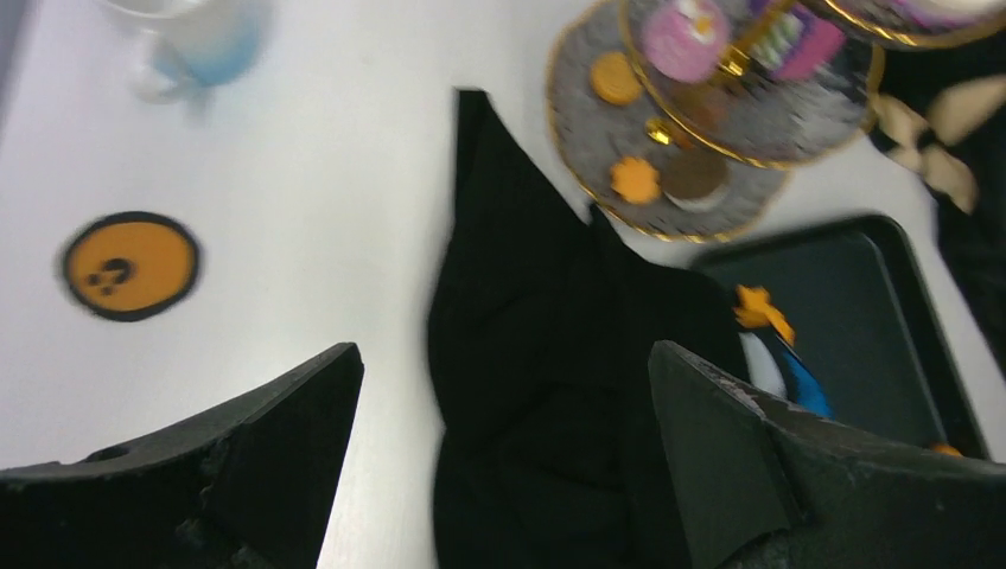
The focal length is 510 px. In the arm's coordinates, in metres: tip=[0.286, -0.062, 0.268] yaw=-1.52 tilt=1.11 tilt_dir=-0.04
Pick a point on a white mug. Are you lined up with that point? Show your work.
White mug: at (201, 34)
Spot straight below the gripper: (447, 380)
Gap right in the picture: about -0.176 m
Gap up in the picture: about 0.231 m
Picture right, in the arm's axes = (cos(yaw), sin(yaw)) = (cos(-1.52), sin(-1.52)) = (0.051, -0.999)
Picture up, in the arm's axes = (-sin(yaw), cos(yaw)) = (0.999, 0.051)
Move = gap right * picture right + gap up * picture up = -0.176 * (0.051, -0.999) + 0.231 * (0.999, 0.051) = (0.222, 0.188) m
Target = tip + move = (0.286, -0.062) + (0.222, 0.188) = (0.508, 0.126) m
Length of the move = sqrt(0.222^2 + 0.188^2) = 0.291 m
Lined up (within 0.02 m)? 0.291 >= 0.02, so no
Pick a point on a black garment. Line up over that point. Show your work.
Black garment: at (553, 311)
Spot straight below the gripper: (447, 380)
Gap right in the picture: about 0.079 m
Gap up in the picture: about 0.052 m
Picture right, in the arm's axes = (cos(yaw), sin(yaw)) = (cos(-1.52), sin(-1.52)) = (0.051, -0.999)
Picture up, in the arm's axes = (-sin(yaw), cos(yaw)) = (0.999, 0.051)
Move = gap right * picture right + gap up * picture up = 0.079 * (0.051, -0.999) + 0.052 * (0.999, 0.051) = (0.056, -0.076) m
Target = tip + move = (0.286, -0.062) + (0.056, -0.076) = (0.342, -0.138) m
Length of the move = sqrt(0.056^2 + (-0.076)^2) = 0.094 m
Lined up before the move (within 0.02 m)? 0.094 >= 0.02, so no
